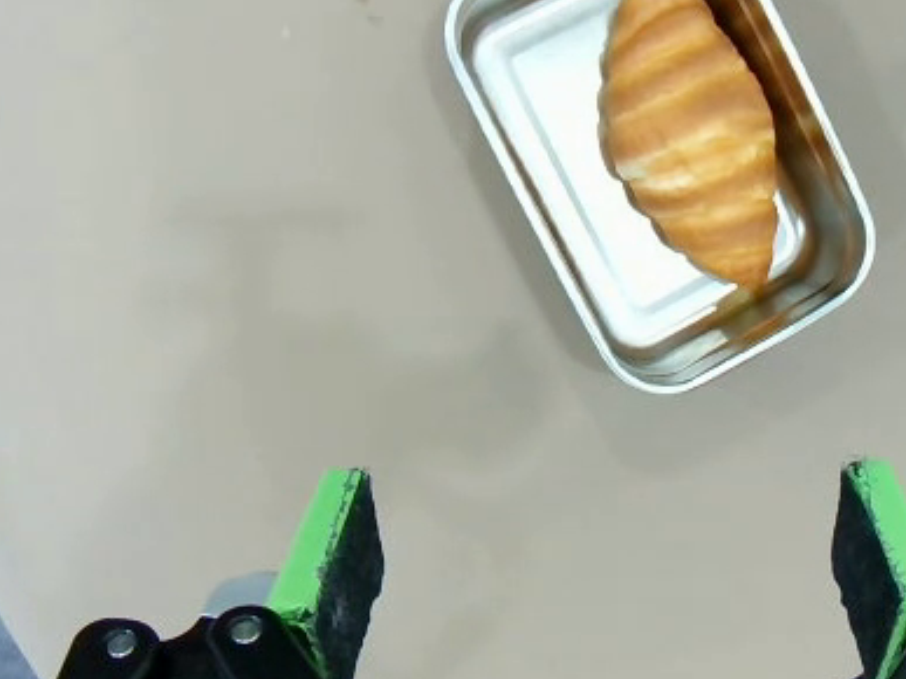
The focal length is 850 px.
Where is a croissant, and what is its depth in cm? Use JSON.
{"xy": [687, 118], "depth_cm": 33.9}
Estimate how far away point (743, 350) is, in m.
0.335
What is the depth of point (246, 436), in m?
0.363
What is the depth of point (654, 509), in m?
0.391
